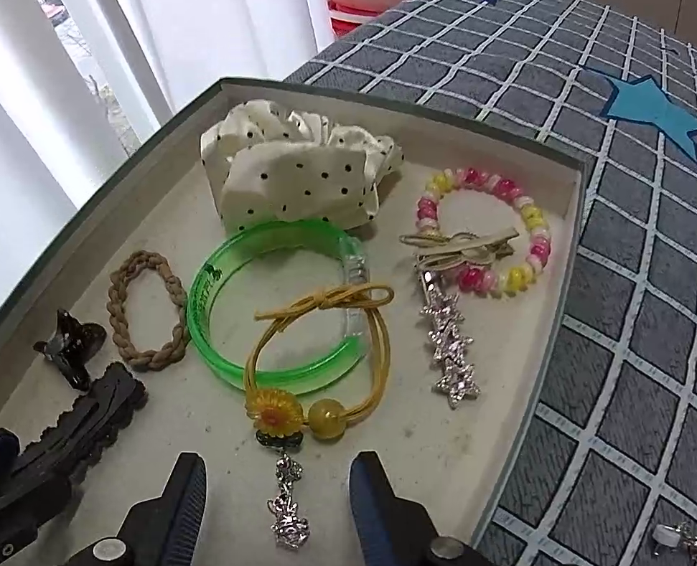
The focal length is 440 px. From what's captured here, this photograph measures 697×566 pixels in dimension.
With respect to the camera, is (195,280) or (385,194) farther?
(385,194)

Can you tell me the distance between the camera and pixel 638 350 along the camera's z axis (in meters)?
0.16

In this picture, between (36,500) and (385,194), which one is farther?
(385,194)

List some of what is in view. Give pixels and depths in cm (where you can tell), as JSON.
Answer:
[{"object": "polka-dot scrunchie", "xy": [294, 173], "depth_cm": 16.3}, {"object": "beaded bracelet", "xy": [494, 223]}, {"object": "sunflower", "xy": [274, 413], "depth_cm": 13.6}, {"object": "rhinestone clip", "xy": [452, 338], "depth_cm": 16.2}, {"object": "small silver charm", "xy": [287, 511], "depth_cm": 13.1}, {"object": "shallow grey tray", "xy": [530, 380]}]

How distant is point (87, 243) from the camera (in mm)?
194

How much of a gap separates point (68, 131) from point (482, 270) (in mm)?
560

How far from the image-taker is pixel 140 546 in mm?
68

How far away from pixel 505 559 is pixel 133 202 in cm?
23.7

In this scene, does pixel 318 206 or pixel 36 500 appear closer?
pixel 36 500

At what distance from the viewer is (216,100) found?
0.24 meters

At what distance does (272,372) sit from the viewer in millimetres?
146

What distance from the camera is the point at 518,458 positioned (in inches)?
5.60

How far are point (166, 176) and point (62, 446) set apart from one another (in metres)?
0.16

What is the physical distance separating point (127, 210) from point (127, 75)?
18.98 inches

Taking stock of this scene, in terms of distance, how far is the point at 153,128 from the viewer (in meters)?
0.64

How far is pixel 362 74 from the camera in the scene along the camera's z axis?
29.4 centimetres

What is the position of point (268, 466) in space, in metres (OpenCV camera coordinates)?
(-0.027, 0.064, 0.142)

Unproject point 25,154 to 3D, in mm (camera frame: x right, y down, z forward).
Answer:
(-384, -179, 424)
